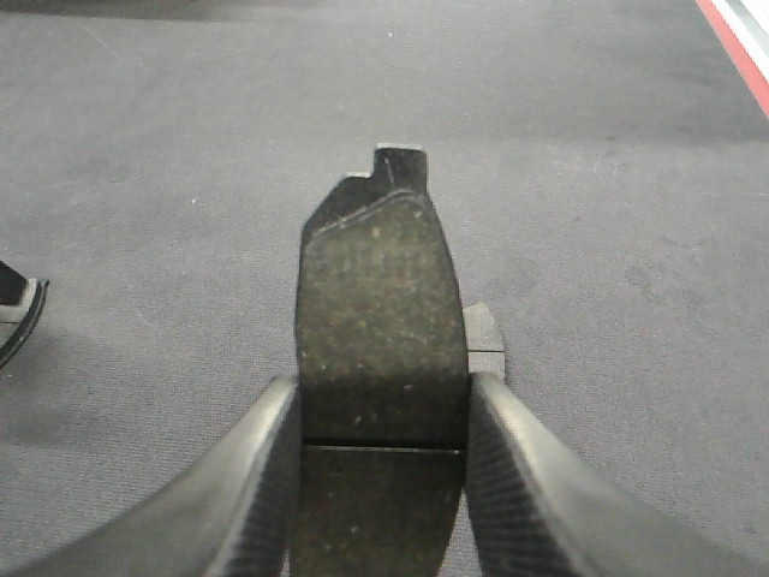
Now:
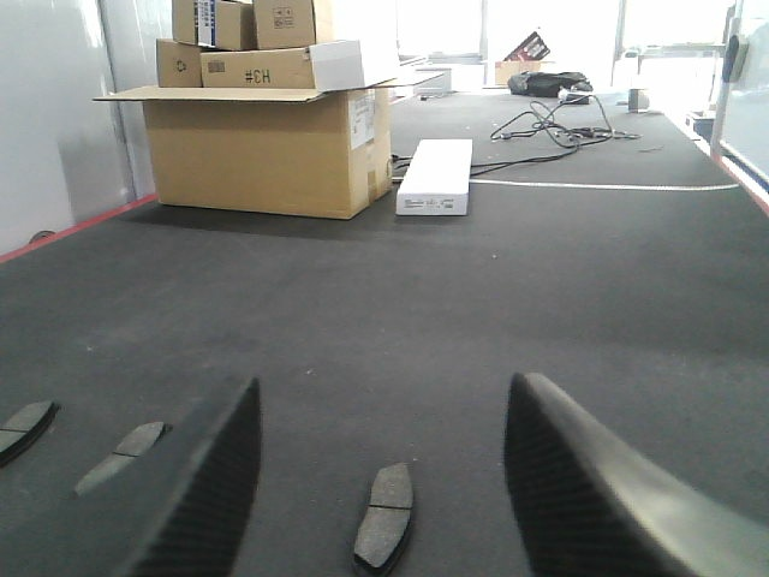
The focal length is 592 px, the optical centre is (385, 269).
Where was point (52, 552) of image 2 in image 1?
on the gripper
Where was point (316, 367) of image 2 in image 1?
[202, 194]
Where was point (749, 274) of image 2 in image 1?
[650, 43]
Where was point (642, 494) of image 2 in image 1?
on the gripper
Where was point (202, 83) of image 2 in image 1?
out of view
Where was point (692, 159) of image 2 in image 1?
out of view
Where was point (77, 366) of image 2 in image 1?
out of view
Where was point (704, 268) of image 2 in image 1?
[607, 38]
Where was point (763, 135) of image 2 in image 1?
out of view
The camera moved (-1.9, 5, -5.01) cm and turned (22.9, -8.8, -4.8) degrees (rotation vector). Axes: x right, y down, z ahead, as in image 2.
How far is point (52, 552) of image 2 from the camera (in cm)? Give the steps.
Same point in image 1: it moves with the camera, so can't triangulate
Depth by eye ≈ 7.1 cm
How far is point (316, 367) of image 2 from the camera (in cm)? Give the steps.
Same point in image 1: (202, 194)
Lens distortion: small
Corrected for the turn = (202, 194) rotated by (-22.9, 8.8, 4.8) degrees = (292, 422)
Disparity in y = 422 - 367 = 55 px
Pixels from centre = 422 - 269 = 153 px
Depth = (focal length · move down - pixels from centre · move ahead) / disparity = (592 · 5 - 153 · (-5.01)) / 55 = (2960 - (-766.53)) / 55 = 3726.53 / 55 = 67.8 cm
